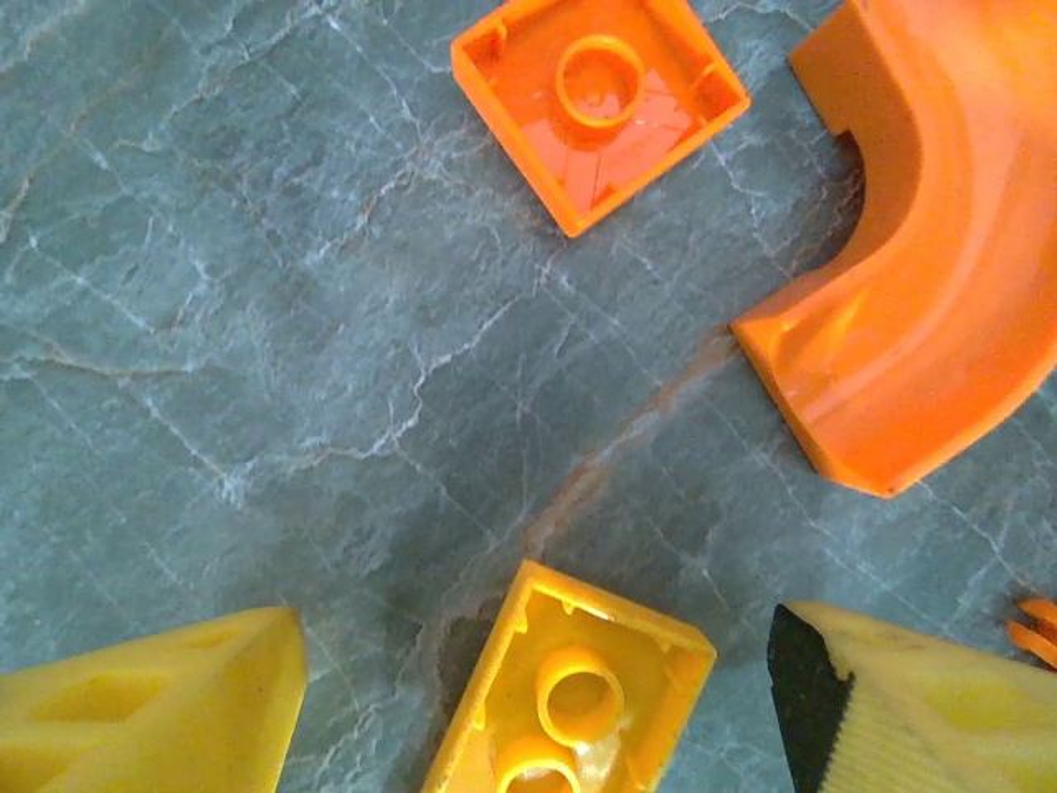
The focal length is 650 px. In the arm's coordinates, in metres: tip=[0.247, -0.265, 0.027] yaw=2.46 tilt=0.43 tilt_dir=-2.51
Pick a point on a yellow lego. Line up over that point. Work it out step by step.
Yellow lego: pixel (585, 686)
Where the gripper would land: (525, 624)
Gap right in the picture ≈ 0.009 m
Gap up in the picture ≈ -0.011 m
Picture right, in the arm's axes = (cos(yaw), sin(yaw)) = (cos(2.46), sin(2.46)) = (-0.777, 0.630)
Picture up, in the arm's axes = (-sin(yaw), cos(yaw)) = (-0.630, -0.777)
Move = gap right · picture right + gap up · picture up = 0.009 · (-0.777, 0.630) + (-0.011) · (-0.630, -0.777) = (0.000, 0.014) m
Target = tip + move = (0.247, -0.265) + (0.000, 0.014) = (0.247, -0.251) m
Length of the move = √(0.000² + 0.014²) = 0.014 m
Lined up already (within 0.02 m)? 0.014 < 0.02, so yes
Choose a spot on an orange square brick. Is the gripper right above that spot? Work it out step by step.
Orange square brick: pixel (597, 91)
Where the gripper would land: (525, 624)
Gap right in the picture ≈ 0.012 m
Gap up in the picture ≈ 0.081 m
Picture right, in the arm's axes = (cos(yaw), sin(yaw)) = (cos(2.46), sin(2.46)) = (-0.777, 0.630)
Picture up, in the arm's axes = (-sin(yaw), cos(yaw)) = (-0.630, -0.777)
Move = gap right · picture right + gap up · picture up = 0.012 · (-0.777, 0.630) + 0.081 · (-0.630, -0.777) = (-0.060, -0.055) m
Target = tip + move = (0.247, -0.265) + (-0.060, -0.055) = (0.187, -0.320) m
Length of the move = √((-0.060)² + (-0.055)²) = 0.081 m
Lined up (within 0.02 m)? 0.081 ≥ 0.02, so no
